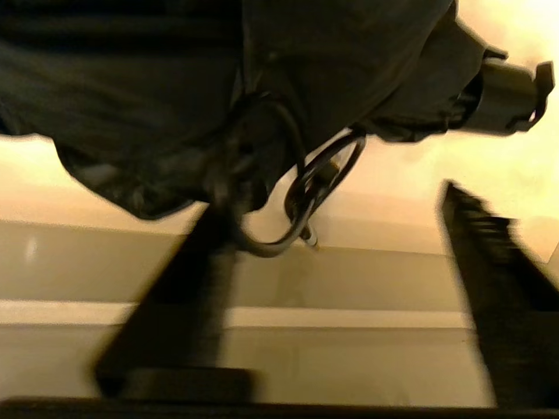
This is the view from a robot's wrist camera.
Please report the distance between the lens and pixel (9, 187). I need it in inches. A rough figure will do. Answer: Depth: 8 inches.
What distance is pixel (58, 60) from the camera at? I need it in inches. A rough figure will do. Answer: Maybe 4 inches.
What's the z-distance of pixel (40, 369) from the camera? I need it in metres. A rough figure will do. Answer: The camera is 0.14 metres from pixel (40, 369).
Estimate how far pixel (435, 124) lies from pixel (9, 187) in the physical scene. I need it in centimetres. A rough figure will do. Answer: Roughly 21 centimetres.
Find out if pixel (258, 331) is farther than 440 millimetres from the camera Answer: nope
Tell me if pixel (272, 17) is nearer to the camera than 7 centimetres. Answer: nope
